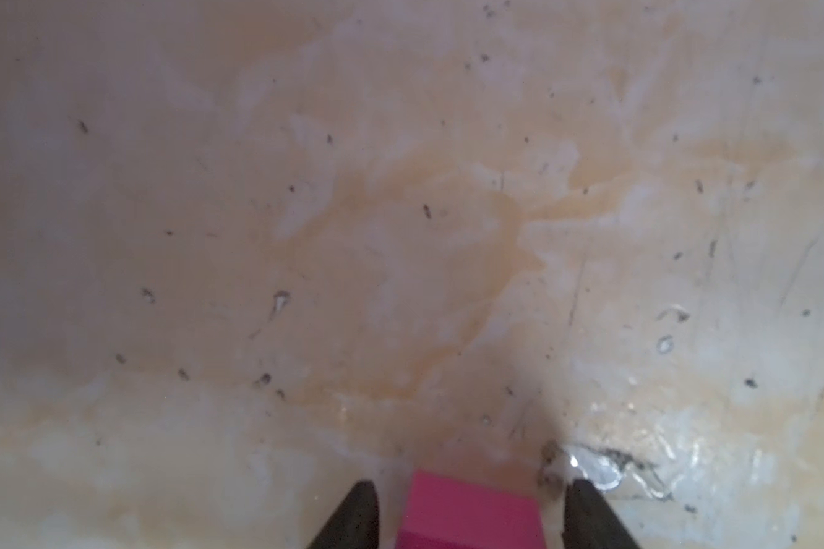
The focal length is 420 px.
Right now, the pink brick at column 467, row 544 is 12 millimetres from the gripper tips.
